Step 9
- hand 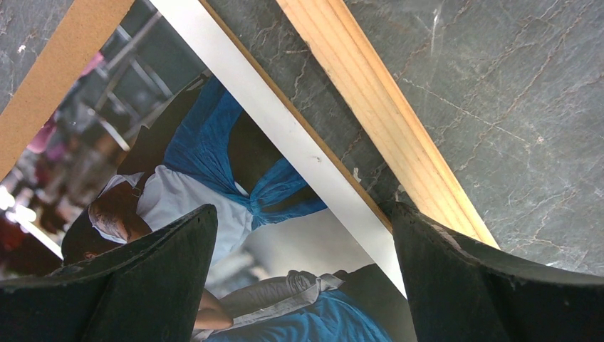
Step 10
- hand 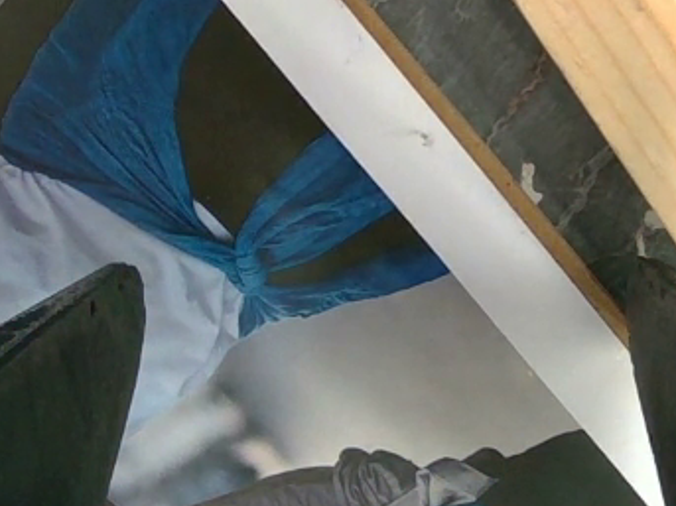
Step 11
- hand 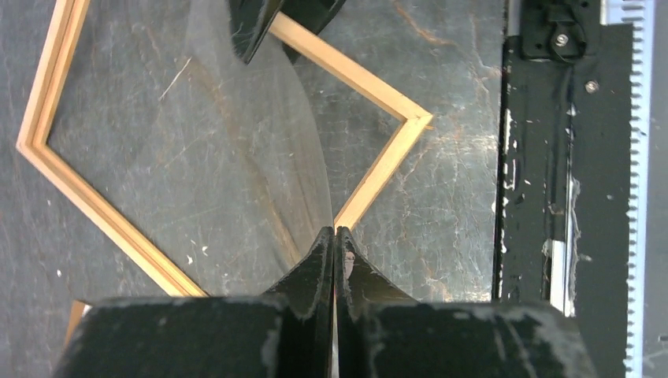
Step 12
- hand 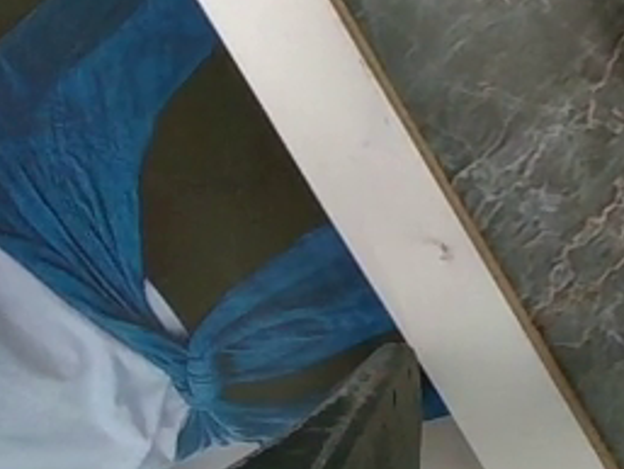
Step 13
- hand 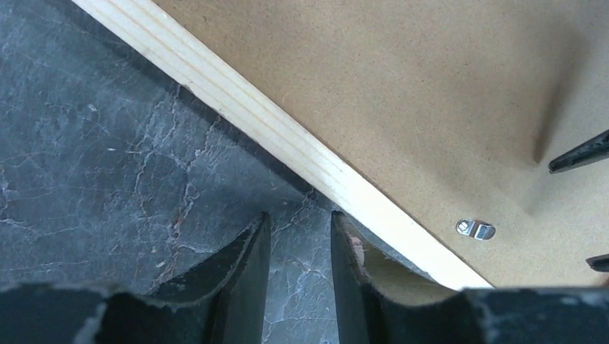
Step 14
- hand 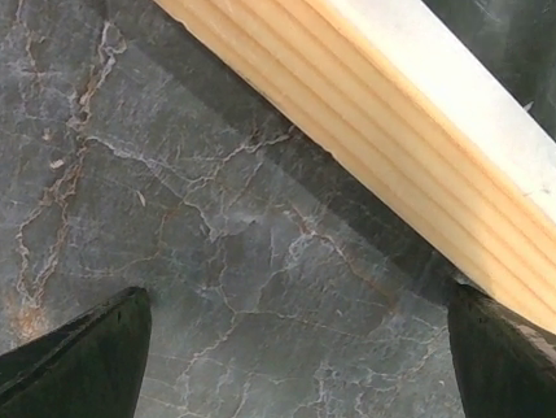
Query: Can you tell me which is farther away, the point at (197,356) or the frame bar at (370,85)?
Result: the point at (197,356)
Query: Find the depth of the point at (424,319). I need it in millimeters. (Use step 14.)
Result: 152 millimeters
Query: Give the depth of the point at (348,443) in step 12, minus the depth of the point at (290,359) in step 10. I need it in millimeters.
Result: -62 millimeters
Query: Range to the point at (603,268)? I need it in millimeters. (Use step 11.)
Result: 325 millimeters
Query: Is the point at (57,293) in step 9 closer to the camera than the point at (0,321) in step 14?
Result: yes
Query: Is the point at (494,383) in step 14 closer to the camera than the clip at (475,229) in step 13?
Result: yes
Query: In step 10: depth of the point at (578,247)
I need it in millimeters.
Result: 148 millimeters
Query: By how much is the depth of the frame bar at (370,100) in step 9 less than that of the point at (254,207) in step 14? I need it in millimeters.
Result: 26 millimeters
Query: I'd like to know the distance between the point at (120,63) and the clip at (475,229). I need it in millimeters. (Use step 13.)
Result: 168 millimeters
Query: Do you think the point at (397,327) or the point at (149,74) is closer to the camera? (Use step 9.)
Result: the point at (149,74)
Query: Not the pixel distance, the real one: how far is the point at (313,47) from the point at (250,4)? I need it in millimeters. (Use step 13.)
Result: 26 millimeters
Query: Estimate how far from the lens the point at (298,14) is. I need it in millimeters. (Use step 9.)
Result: 111 millimeters
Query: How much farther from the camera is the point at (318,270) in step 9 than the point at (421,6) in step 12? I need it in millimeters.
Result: 22 millimeters
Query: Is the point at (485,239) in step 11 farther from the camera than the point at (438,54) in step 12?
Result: yes
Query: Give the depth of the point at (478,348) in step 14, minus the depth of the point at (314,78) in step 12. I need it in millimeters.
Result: -27 millimeters
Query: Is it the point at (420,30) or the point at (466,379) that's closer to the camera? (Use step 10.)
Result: the point at (420,30)
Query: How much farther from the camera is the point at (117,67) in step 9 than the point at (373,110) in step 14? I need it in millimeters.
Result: 27 millimeters
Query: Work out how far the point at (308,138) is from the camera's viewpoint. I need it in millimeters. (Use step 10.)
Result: 147 millimeters
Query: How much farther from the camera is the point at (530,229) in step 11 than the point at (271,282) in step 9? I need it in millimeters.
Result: 168 millimeters
